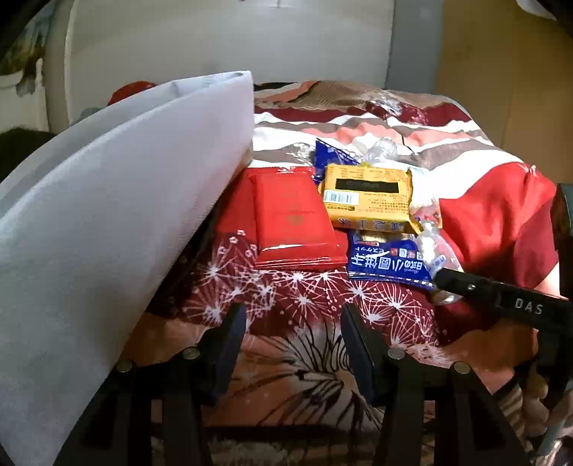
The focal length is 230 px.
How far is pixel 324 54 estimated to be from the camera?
90.9 cm

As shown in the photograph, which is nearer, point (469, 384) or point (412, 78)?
point (469, 384)

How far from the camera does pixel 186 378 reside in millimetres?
56

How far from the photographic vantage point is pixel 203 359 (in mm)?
66

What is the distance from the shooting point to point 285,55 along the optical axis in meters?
0.895

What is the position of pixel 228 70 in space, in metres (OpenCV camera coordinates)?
(-0.278, -0.784, 0.893)

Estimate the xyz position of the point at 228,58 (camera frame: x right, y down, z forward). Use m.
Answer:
(-0.278, -0.837, 0.853)

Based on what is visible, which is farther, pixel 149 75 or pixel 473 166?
pixel 149 75

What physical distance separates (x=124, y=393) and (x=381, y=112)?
72.1cm

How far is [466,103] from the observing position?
1.961 ft

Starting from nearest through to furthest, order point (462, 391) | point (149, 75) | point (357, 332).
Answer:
point (462, 391)
point (357, 332)
point (149, 75)

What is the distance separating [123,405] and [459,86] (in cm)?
113.8

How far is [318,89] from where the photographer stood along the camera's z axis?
728 millimetres

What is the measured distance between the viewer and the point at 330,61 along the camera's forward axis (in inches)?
36.85

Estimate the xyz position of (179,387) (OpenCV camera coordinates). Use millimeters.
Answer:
(-32, 44, 52)

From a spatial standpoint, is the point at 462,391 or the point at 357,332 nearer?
the point at 462,391

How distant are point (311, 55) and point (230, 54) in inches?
15.41

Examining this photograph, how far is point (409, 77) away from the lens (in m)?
0.895

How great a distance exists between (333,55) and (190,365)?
130.8cm

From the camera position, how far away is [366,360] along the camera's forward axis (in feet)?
0.226

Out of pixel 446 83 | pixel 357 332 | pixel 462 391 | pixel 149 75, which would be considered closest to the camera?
pixel 462 391

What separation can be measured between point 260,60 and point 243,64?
84mm

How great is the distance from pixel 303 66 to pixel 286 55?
105mm
